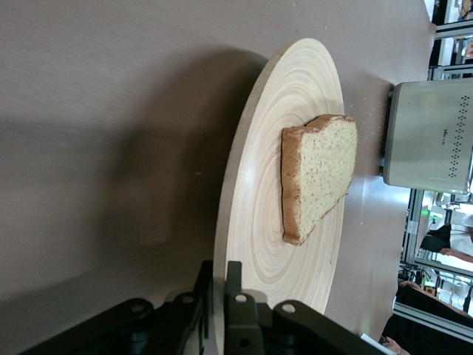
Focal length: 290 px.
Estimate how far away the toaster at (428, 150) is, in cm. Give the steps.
Real size ≈ 23.5 cm
Opposite edges: (426, 189), (432, 81)
Size in the image = sqrt((432 - 426)^2 + (189 - 81)^2) = 108 px
Distance from the camera = focal length * real size / size in the image = 290 * 23.5 / 108 = 63.1 cm
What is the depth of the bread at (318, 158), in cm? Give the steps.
Real size ≈ 10.5 cm
Opposite edges: (318, 116), (318, 222)
Size in the image = 222 - 116 = 106 px
Distance from the camera = focal length * real size / size in the image = 290 * 10.5 / 106 = 28.7 cm
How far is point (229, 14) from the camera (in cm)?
21.1
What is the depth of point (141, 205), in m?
0.171
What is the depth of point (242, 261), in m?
0.207
